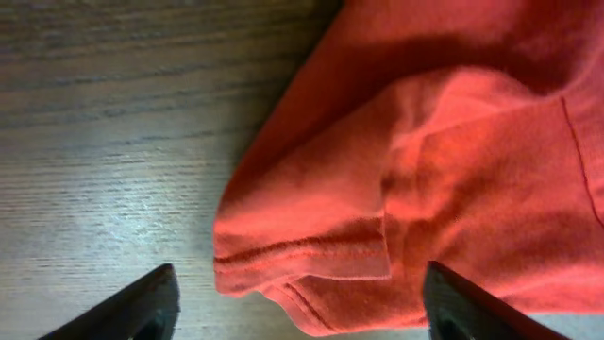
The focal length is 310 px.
tool tip to the bunched sleeve hem at <311, 255>: 1.9 cm
